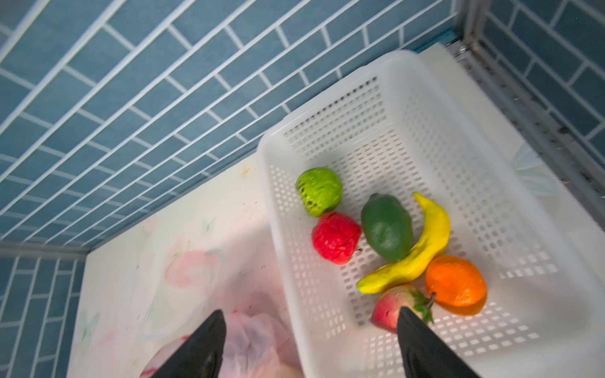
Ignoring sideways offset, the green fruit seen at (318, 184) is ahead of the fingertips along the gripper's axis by 23.7 centimetres.
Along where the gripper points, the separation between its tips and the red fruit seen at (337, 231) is 18.2 centimetres.
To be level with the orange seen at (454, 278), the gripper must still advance 11.3 centimetres.
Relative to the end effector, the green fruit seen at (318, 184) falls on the right.
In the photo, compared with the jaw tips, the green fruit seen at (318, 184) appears higher.
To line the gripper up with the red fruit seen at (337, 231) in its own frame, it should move 4.4 centimetres to the right and 8.7 centimetres down.
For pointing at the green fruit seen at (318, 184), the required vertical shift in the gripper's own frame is down.
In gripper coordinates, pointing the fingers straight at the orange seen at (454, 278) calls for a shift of 16.7 centimetres to the right and 9.7 centimetres down.
